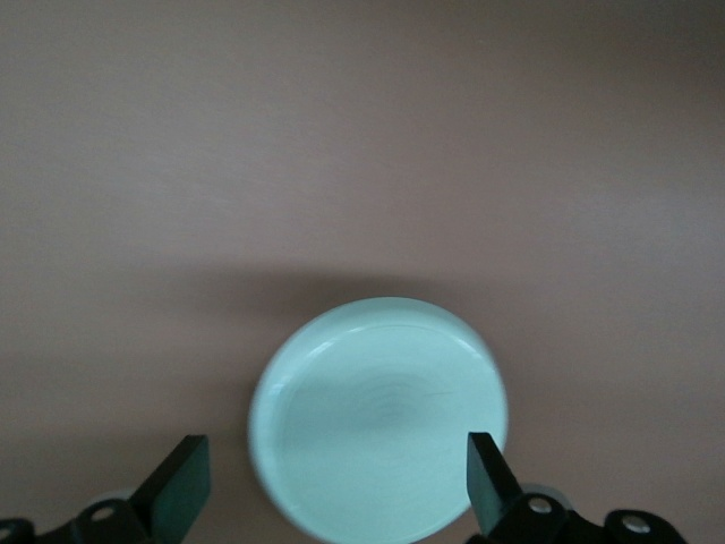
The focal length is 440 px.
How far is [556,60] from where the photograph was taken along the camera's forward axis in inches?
11.92

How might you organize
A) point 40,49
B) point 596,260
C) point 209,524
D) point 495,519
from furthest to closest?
1. point 596,260
2. point 209,524
3. point 40,49
4. point 495,519

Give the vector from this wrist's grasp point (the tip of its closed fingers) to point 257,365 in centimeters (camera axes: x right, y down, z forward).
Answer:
(-6.1, -0.4, 12.6)

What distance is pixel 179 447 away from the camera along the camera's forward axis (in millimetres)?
138

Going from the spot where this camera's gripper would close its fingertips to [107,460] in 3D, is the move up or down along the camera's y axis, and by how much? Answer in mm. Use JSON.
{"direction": "down", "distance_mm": 56}

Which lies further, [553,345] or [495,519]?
[553,345]

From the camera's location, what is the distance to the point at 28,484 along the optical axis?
272 mm

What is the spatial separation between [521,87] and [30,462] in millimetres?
401

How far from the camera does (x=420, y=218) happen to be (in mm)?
298

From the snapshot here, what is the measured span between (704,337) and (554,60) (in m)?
0.253

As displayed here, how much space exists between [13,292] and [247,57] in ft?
0.649

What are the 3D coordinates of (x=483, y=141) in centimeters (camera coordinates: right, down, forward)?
(8.0, -9.3, 30.0)

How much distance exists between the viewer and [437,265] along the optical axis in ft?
1.001

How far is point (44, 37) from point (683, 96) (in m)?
0.425

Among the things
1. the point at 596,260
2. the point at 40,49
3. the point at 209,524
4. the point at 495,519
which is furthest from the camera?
the point at 596,260

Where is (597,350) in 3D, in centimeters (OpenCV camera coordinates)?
(18.0, 5.7, 33.9)

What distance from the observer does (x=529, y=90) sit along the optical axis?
0.302 m

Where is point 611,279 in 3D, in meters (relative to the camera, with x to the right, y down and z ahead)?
(0.187, 0.002, 0.333)

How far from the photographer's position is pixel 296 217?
28.2 centimetres

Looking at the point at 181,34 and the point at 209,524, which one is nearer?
the point at 181,34

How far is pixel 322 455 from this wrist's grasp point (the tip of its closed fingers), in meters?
0.134

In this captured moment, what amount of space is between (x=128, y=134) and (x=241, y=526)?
267mm

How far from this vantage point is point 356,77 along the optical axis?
27.8 cm

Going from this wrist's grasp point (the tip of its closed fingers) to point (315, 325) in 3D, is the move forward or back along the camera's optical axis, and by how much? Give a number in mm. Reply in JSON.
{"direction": "forward", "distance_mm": 118}

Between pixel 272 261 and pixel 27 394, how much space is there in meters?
0.168

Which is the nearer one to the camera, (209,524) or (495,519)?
(495,519)

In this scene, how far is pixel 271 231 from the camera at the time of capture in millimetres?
281
